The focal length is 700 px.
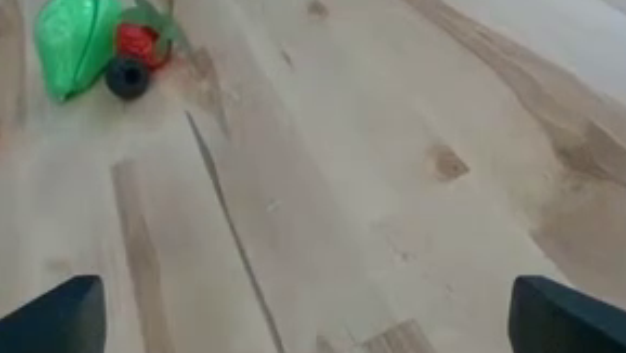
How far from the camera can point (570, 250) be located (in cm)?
22.2

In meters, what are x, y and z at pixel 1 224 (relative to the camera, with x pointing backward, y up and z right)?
(-0.335, -0.023, -0.153)

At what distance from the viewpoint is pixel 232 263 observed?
26.6 cm

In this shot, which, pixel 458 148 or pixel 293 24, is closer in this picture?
pixel 458 148

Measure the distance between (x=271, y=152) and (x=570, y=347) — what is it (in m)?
0.22

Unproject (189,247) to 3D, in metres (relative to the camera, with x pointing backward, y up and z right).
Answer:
(-0.279, -0.029, -0.050)

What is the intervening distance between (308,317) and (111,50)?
22.8cm

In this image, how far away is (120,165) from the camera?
0.34 meters

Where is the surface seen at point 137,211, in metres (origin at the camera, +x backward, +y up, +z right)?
(-0.306, -0.015, -0.078)

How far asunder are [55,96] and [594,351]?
37.5 cm

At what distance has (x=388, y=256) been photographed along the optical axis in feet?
0.80

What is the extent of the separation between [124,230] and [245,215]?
2.29 inches

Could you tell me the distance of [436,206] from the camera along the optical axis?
25.2 centimetres

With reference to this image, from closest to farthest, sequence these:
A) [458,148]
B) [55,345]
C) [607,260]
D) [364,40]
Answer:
[55,345] < [607,260] < [458,148] < [364,40]

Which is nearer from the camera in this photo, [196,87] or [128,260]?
[128,260]

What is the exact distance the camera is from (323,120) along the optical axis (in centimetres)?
30.8

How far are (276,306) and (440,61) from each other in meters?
0.13

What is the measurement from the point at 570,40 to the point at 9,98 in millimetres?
322

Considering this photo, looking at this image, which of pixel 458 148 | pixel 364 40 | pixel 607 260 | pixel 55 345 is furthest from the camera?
pixel 364 40

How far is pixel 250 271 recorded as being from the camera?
0.26 m

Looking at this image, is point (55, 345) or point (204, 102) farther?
point (204, 102)

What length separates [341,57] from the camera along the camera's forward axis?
337 millimetres

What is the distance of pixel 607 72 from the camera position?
270 millimetres
